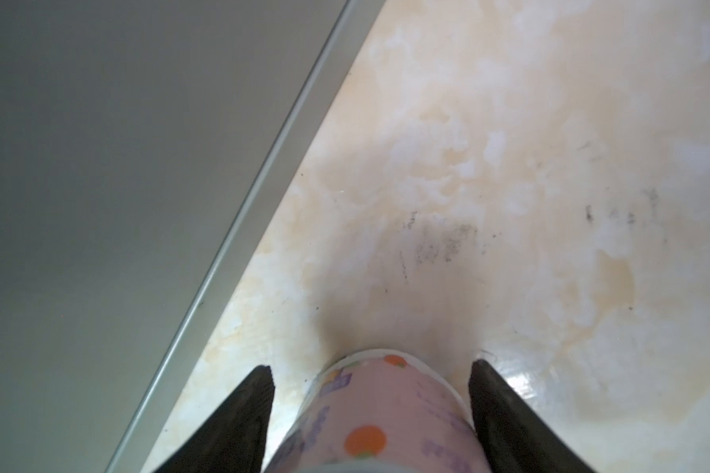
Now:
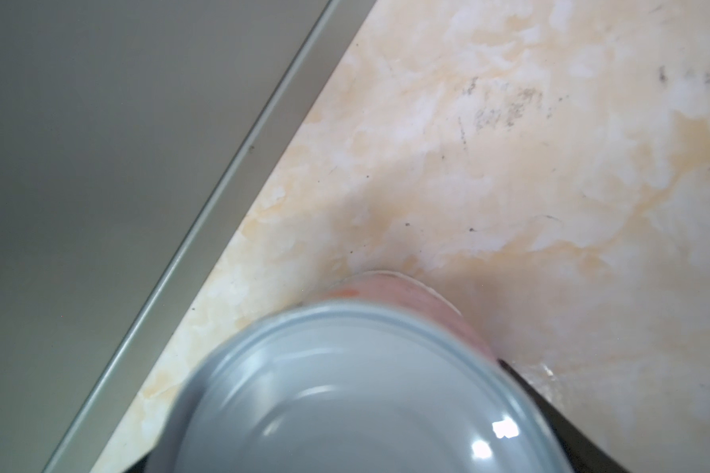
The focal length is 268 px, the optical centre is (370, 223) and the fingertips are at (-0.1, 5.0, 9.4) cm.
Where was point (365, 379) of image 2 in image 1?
out of view
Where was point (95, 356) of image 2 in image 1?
out of view
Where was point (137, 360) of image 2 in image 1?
out of view
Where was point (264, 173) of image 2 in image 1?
[222, 303]
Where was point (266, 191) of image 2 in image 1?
[224, 319]
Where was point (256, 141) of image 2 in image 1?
[212, 282]
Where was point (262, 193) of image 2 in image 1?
[220, 321]
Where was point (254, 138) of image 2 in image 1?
[211, 278]
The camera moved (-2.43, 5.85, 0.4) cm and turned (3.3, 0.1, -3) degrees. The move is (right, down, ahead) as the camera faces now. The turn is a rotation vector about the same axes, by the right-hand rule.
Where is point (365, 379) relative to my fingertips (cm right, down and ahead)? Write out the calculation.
Match in image 1: out of view, so can't triangulate
Depth by eye ≈ 6.0 cm
Right of the camera ≈ -0.1 cm
Down from the camera ≈ 3.3 cm
Offset = (right, down, depth) − fingertips = (-0.1, 3.3, 6.0) − (-0.1, 5.0, 9.4) = (0.0, -1.7, -3.4) cm
Would closing now pinch that exact spot? no
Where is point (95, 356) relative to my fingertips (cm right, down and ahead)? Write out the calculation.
Match in image 1: out of view, so can't triangulate
Depth by eye ≈ 9.1 cm
Right of the camera ≈ -9.3 cm
Down from the camera ≈ 4.2 cm
Offset = (right, down, depth) − fingertips = (-9.3, 4.2, 9.1) − (-0.1, 5.0, 9.4) = (-9.2, -0.8, -0.3) cm
Would closing now pinch that exact spot? no
